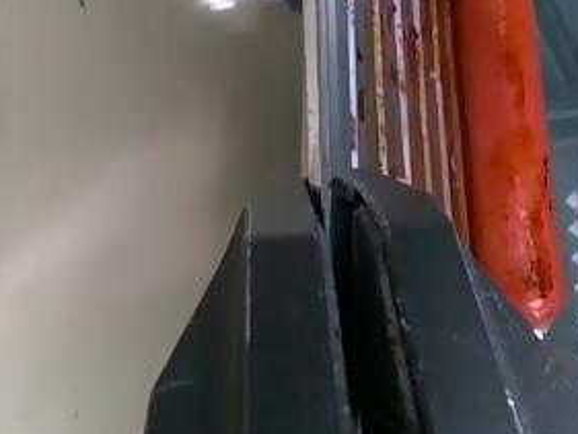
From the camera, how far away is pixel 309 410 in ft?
0.201

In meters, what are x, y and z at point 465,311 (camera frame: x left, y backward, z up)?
(-0.015, -0.069, -0.008)

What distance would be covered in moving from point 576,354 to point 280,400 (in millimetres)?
292

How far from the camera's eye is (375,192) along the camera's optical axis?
0.085 meters

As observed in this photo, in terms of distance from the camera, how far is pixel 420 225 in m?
0.079

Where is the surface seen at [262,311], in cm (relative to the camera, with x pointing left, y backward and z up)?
(0.2, -6.8, -0.8)

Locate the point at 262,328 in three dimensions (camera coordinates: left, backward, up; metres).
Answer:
(0.002, -0.067, -0.009)

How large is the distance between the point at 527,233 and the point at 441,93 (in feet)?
0.103

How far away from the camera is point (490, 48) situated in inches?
6.18

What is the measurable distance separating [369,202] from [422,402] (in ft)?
0.082

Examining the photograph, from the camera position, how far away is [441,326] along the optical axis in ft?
0.223

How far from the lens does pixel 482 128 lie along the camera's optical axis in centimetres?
15.2

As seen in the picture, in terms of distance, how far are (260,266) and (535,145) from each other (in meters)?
0.106

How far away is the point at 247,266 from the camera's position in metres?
0.072

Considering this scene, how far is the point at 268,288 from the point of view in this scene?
0.230ft

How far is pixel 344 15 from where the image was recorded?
108 millimetres
